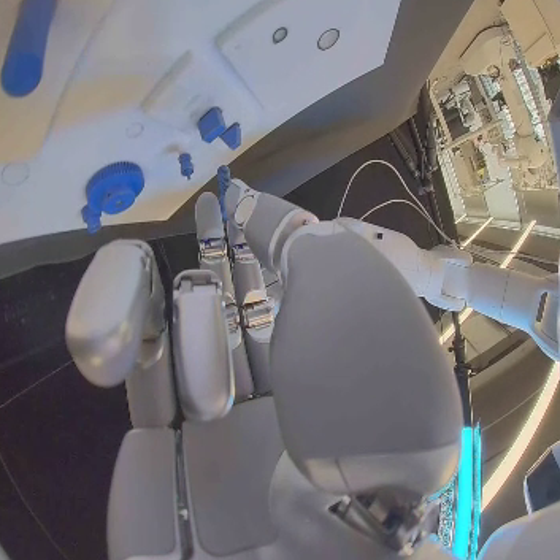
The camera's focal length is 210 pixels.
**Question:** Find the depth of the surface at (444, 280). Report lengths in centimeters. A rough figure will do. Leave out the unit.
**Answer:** 36

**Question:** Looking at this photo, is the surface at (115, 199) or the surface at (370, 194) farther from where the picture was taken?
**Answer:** surface at (370, 194)

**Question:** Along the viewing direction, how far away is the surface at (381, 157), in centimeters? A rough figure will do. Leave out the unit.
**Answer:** 59

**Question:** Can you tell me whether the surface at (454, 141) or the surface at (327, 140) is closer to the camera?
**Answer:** surface at (327, 140)

